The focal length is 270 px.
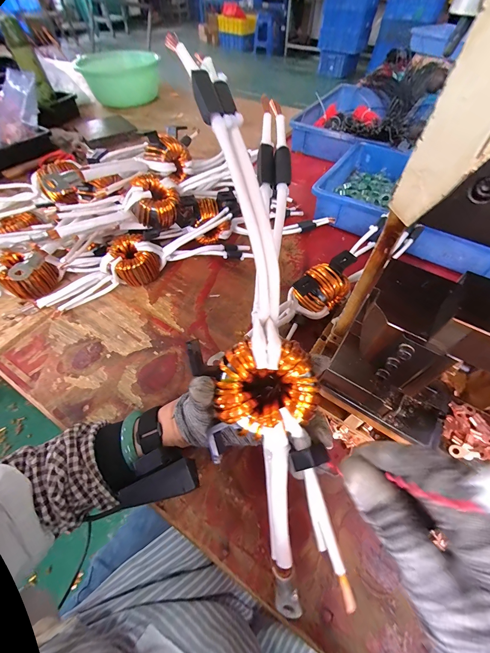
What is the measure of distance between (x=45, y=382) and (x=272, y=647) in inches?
18.94

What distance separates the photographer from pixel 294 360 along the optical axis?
18.7cm

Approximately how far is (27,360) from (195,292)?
0.277m

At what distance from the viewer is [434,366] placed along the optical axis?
19.9 centimetres

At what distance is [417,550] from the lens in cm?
12.2

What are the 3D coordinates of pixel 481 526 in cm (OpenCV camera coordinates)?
(9.4, 8.0, 10.6)

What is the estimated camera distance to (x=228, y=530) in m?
0.284

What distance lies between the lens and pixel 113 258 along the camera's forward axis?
44.1 centimetres

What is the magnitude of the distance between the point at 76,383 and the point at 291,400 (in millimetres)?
339

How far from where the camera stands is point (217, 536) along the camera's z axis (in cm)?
28.1

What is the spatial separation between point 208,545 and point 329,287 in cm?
35.1

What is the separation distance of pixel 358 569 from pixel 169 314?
0.406m

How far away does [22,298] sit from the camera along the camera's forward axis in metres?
0.481

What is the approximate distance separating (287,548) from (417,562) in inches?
5.25

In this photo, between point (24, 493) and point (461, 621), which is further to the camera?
point (24, 493)

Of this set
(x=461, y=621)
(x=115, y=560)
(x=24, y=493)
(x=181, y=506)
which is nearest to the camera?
(x=461, y=621)

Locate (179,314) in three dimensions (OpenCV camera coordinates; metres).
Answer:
(-0.111, -0.020, 0.453)

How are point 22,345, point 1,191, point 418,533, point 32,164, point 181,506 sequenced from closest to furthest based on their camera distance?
point 418,533 → point 181,506 → point 22,345 → point 1,191 → point 32,164

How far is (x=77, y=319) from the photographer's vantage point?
0.452m

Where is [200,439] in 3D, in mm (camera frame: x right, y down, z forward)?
(-46, 117, 275)

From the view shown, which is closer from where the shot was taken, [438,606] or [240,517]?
[438,606]

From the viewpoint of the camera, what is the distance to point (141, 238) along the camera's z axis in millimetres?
447

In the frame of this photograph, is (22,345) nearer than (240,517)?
No
